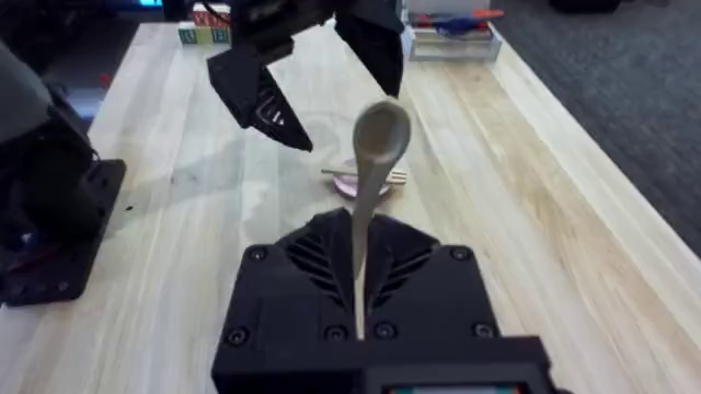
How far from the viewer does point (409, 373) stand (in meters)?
0.09

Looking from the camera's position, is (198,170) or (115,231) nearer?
(115,231)

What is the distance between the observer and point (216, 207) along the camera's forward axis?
49.3 cm

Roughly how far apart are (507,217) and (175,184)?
428 millimetres

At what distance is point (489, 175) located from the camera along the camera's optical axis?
0.57 metres

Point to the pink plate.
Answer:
(353, 185)

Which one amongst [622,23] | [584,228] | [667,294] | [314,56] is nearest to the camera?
[667,294]

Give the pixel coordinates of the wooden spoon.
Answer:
(377, 148)

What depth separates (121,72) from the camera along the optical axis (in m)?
0.69

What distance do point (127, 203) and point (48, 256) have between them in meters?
0.10

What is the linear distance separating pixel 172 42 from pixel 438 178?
0.58m

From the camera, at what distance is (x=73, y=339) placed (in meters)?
0.37

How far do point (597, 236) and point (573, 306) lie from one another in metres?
0.12

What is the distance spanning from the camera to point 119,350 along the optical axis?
1.193 feet

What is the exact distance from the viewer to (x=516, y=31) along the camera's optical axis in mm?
3088

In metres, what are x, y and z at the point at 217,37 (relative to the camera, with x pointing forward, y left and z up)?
(0.780, 0.268, 0.300)

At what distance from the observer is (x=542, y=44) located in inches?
116.52

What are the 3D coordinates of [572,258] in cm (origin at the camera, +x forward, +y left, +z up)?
(47.4, -25.7, -8.0)

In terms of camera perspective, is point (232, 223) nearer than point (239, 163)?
Yes
